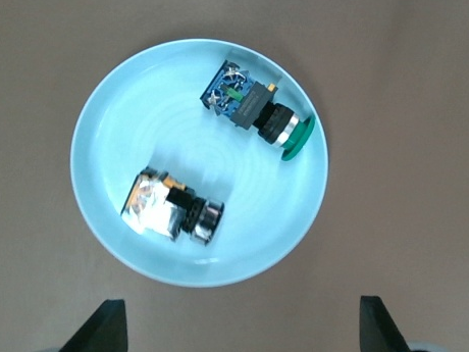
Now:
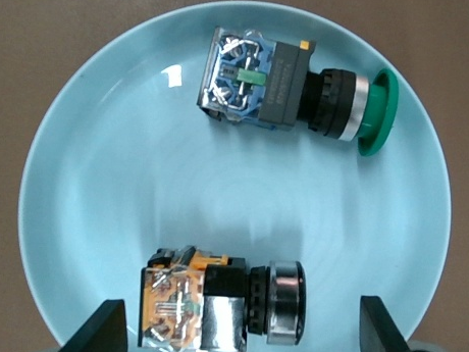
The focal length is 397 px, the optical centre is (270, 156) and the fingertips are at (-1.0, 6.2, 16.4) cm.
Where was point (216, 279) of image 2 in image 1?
[175, 195]
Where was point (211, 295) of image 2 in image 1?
[169, 202]
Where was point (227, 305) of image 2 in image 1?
[176, 210]
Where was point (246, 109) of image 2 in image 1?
[225, 111]
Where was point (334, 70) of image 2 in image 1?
[283, 107]
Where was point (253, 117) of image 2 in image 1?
[227, 117]
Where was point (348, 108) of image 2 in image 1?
[281, 130]
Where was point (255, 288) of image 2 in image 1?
[194, 207]
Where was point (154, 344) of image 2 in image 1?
[128, 217]
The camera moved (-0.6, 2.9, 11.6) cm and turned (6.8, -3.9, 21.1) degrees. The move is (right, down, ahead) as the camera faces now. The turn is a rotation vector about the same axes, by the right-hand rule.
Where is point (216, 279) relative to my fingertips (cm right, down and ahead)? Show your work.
In image 1: (175, 195)
Lens distortion: small
With the camera's turn undone = (175, 195) rotated by (-6.8, 3.9, -21.1) degrees = (230, 269)
Shift in x = 230 − 216 = 14 px
Pixels from centre = 230 − 270 = -40 px
Depth = (focal length × move right − pixels from centre × move ahead) / shift = (397 × (-0.6) − (-40) × 11.6) / 14 = (-238.2 − (-464)) / 14 = 225.8 / 14 = 16.1 cm
Right of the camera = (x − centre x) × depth / focal length = (216 − 270) × 16.1 / 397 = -2.2 cm
Down from the camera = (y − centre y) × depth / focal length = (279 − 156) × 16.1 / 397 = 5.0 cm
Offset = (right, down, depth) − fingertips = (-2.2, 5.0, 16.1) − (-1.0, 6.2, 16.4) = (-1.2, -1.2, -0.3) cm
Would closing now pinch that exact spot? maybe
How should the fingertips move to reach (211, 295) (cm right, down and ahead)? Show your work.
In image 1: (169, 202)
Lens distortion: small
With the camera's turn undone = (169, 202) rotated by (-6.8, 3.9, -21.1) degrees = (227, 278)
Shift in y = 278 − 295 = -17 px
Pixels from centre = 278 − 156 = 122 px
Depth = (focal length × move down − pixels from centre × move ahead) / shift = (397 × 2.9 − 122 × 11.6) / (-17) = (1151.3 − 1415.2) / (-17) = -263.9 / (-17) = 15.5 cm
Right of the camera = (x − centre x) × depth / focal length = (211 − 270) × 15.5 / 397 = -2.3 cm
Down from the camera = (y − centre y) × depth / focal length = (295 − 156) × 15.5 / 397 = 5.4 cm
Offset = (right, down, depth) − fingertips = (-2.3, 5.4, 15.5) − (-1.0, 6.2, 16.4) = (-1.3, -0.8, -0.9) cm
Would closing now pinch that exact spot? yes
